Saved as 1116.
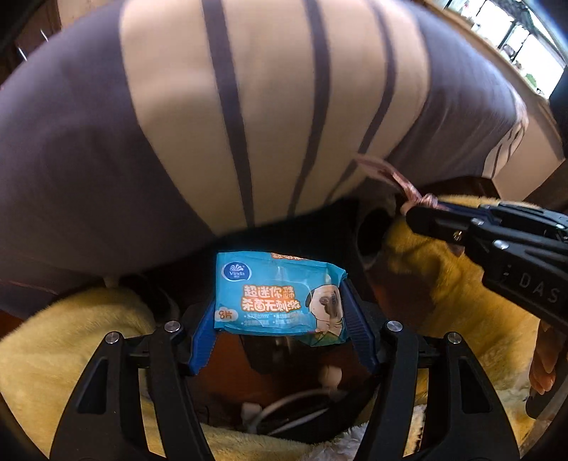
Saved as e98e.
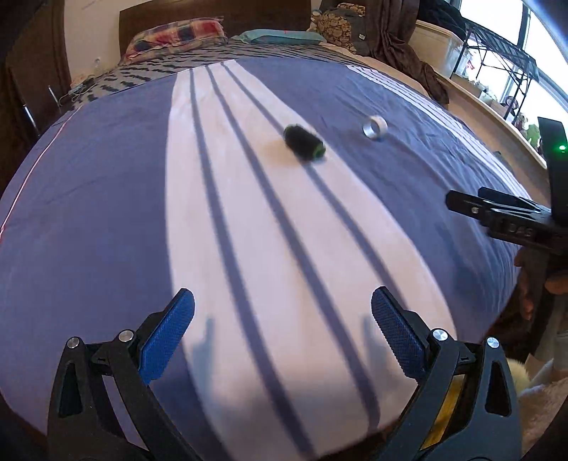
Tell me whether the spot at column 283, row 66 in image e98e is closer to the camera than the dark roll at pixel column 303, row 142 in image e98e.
no
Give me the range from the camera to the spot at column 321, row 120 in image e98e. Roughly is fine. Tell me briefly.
Close to 31 centimeters.
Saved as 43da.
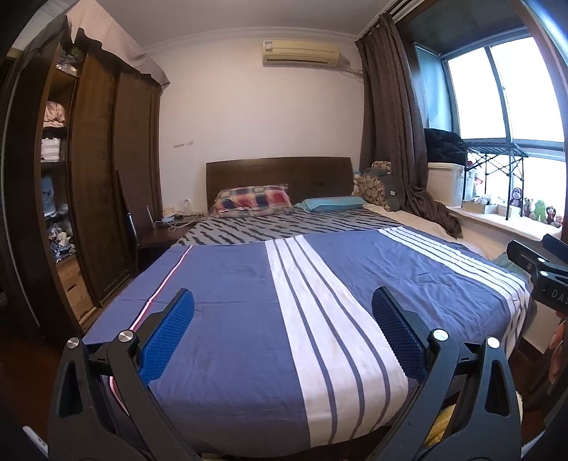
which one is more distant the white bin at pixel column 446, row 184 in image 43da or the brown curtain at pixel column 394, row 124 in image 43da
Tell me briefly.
The brown curtain, by depth.
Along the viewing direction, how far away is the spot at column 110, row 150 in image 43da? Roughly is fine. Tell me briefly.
The camera is 117 centimeters from the spot at column 110, row 150 in image 43da.
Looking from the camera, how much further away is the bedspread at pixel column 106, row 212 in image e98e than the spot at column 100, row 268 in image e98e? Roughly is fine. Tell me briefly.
4 centimeters more distance.
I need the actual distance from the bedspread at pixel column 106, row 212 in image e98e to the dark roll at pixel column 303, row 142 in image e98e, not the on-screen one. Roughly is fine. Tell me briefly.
Around 24 centimeters.
